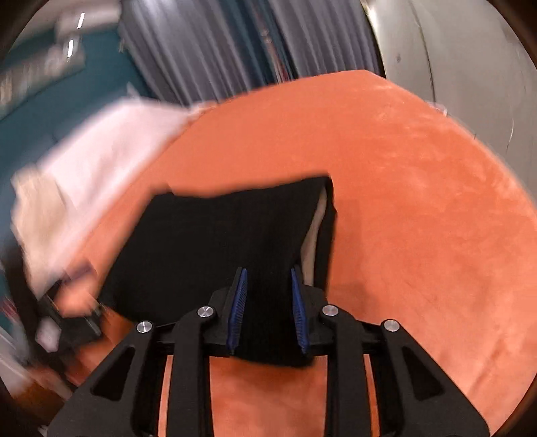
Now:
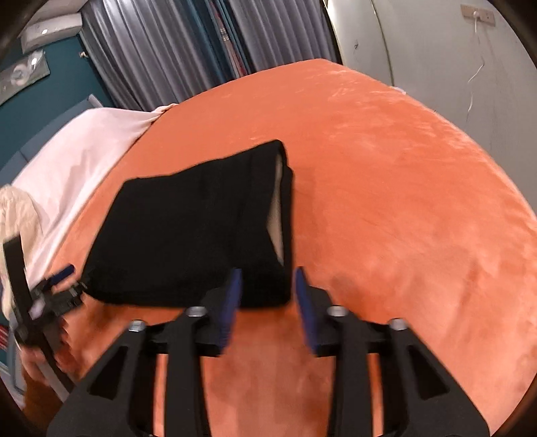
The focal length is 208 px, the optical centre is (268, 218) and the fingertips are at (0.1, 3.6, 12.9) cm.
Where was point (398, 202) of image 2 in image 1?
[441, 259]
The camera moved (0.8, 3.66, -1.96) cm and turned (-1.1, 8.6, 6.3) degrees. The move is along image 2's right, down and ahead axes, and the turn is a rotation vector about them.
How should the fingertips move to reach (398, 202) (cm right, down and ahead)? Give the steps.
Same point in image 1: (441, 259)
Lens distortion: too large to triangulate
Depth by eye ≈ 18.1 cm
Right of the camera ≈ 13.2 cm
Down from the camera ≈ -1.6 cm
Offset = (right, down, depth) − fingertips = (13.2, -1.6, 18.1) − (0.1, 3.6, 12.9) = (13.1, -5.2, 5.2) cm
Is that point where the fingertips would close? no
